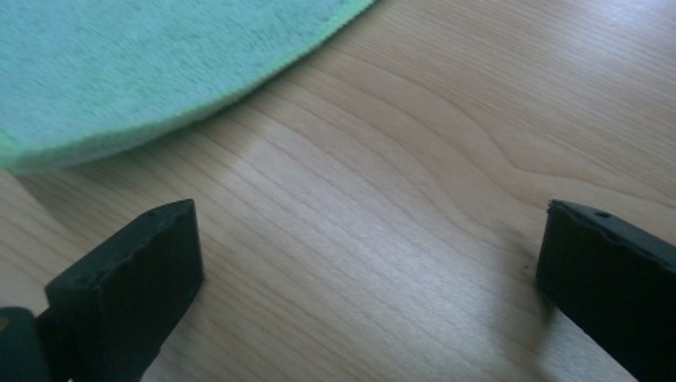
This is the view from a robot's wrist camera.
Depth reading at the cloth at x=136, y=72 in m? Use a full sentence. From the viewpoint of this photo, the cloth at x=136, y=72 is 0.132 metres away.
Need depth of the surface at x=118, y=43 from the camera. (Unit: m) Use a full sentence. Seen from the camera, the surface at x=118, y=43 lies at a depth of 0.138 metres.
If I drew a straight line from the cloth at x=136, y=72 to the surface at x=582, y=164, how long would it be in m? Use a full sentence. Measured in 3D, the distance from the cloth at x=136, y=72 to the surface at x=582, y=164 is 0.162 metres.
